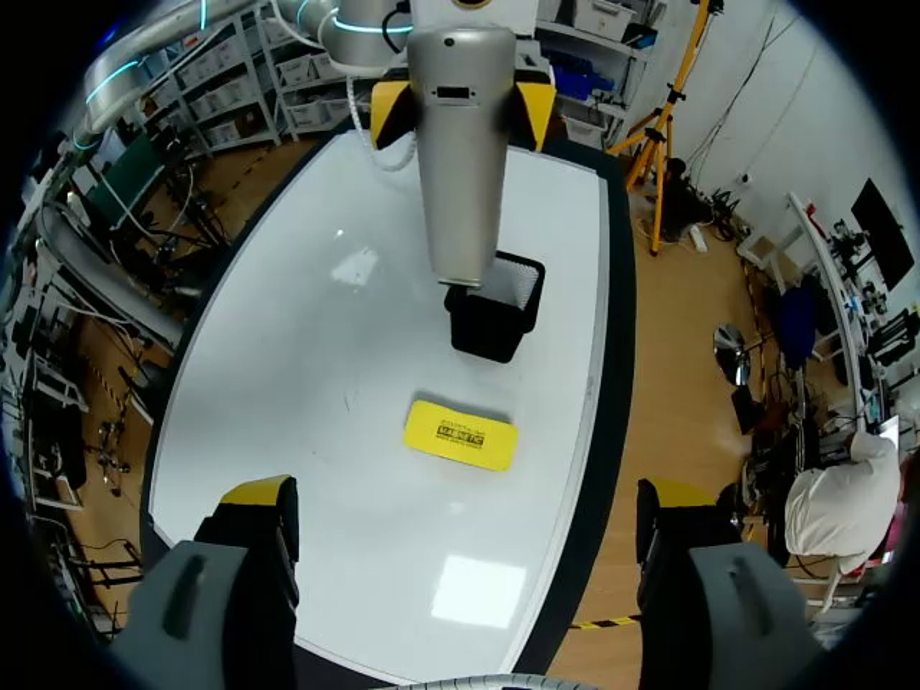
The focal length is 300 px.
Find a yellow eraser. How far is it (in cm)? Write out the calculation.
Position in the image: (470, 439)
Edges: (407, 421), (513, 451)
Span in the image = sqrt((513 - 407)^2 + (451 - 421)^2) = 110 px
Physical span ≈ 10.9 cm
Depth = focal length * physical span / span in the image = 300 * 10.9 / 110 = 29.7 cm
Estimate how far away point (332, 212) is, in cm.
42.1
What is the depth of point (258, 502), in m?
0.063
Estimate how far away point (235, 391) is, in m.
0.314
